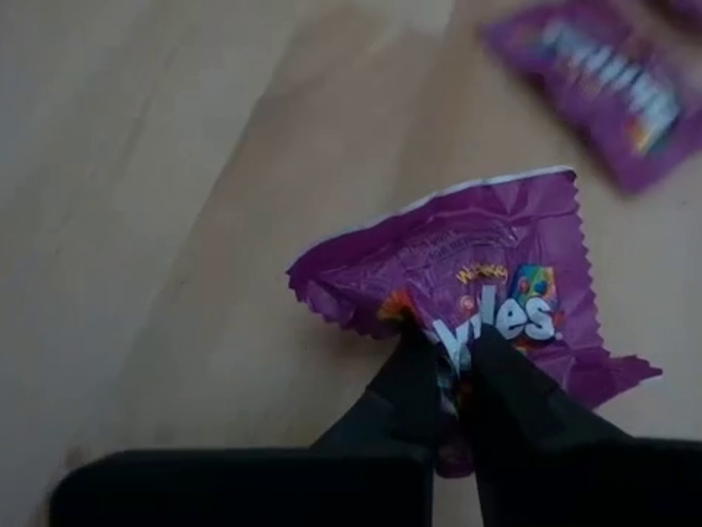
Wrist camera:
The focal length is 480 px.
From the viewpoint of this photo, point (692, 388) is 12.3 cm away.
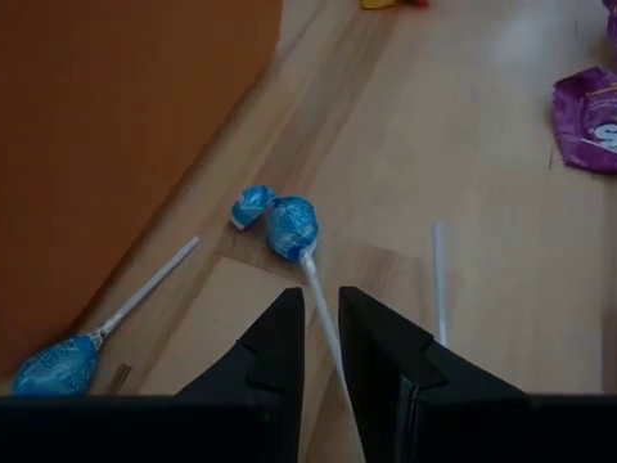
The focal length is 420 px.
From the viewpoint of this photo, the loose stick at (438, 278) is 15.6 cm away.
